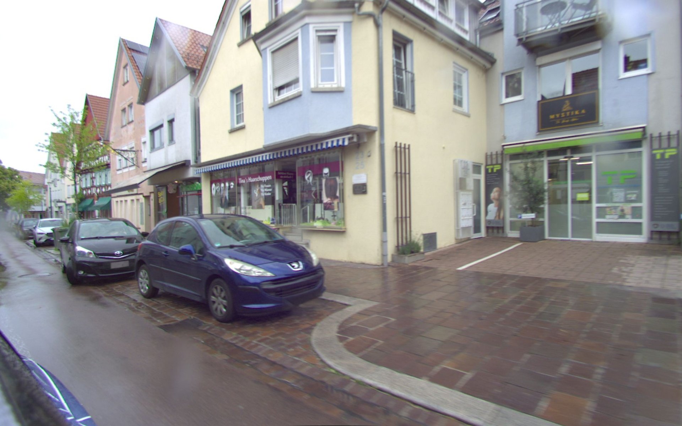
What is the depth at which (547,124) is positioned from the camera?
11318 mm

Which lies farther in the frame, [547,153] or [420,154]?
[547,153]

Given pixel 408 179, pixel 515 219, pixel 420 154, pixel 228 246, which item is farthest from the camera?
pixel 515 219

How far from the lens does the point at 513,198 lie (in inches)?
462

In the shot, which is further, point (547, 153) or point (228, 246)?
point (547, 153)

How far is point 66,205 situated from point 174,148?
133 feet

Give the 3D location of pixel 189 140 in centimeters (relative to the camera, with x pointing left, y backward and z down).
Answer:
(671, -1626, -318)

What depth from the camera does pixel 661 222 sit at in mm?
9397

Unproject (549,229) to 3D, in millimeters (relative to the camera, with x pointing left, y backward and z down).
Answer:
(-6922, -11486, 552)

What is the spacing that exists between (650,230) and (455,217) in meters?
5.12

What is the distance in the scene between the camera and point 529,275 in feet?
22.3

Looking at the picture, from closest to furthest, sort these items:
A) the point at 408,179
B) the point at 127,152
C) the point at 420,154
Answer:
the point at 408,179 → the point at 420,154 → the point at 127,152

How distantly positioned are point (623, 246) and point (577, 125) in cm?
365

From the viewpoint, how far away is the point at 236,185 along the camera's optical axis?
13.1 meters

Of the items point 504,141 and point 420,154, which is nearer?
point 420,154

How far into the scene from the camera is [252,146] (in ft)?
40.8

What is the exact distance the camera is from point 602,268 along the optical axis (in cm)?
707

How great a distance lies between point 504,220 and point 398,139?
5.74 m

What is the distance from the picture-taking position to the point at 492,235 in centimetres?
1273

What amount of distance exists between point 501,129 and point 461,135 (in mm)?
2136

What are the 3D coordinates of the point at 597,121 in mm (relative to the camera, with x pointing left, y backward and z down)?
(-7666, -10383, -2565)

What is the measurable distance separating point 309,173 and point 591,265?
22.9ft

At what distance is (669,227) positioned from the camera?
9.29 metres
